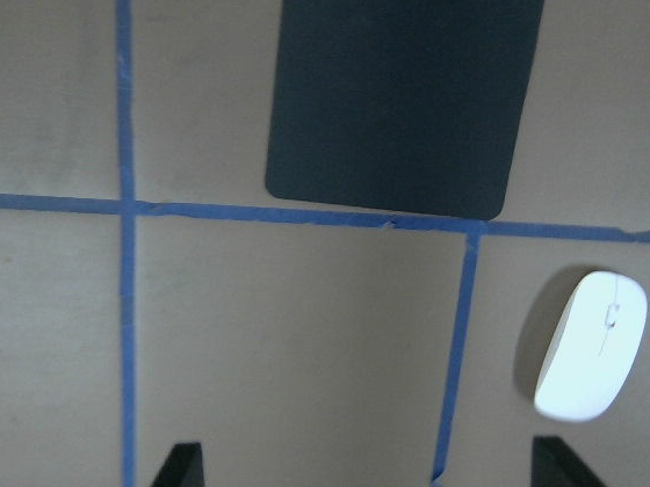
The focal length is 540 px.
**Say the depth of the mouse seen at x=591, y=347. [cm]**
It's about 37.0 centimetres away.

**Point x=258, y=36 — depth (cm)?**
Somewhere near 34.1 centimetres.

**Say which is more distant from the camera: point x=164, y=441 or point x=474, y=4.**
That's point x=164, y=441.

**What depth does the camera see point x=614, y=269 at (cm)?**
Approximately 38.4 centimetres.

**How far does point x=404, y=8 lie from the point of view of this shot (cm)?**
Around 33.8 centimetres.

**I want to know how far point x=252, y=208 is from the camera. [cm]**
Approximately 36.6 centimetres.

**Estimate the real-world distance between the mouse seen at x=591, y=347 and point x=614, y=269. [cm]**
About 6.0 centimetres apart.

